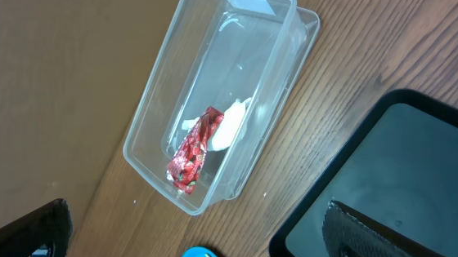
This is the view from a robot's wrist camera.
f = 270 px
Imagine arms parked at each side of the frame. Which arm, right or left, would need to stretch more to reach the black tray located at [407, 97]?
Answer:
Left
If the black tray located at [407, 97] is the target, which direction of camera turn would worsen the aim, right or left?
Answer:
Left
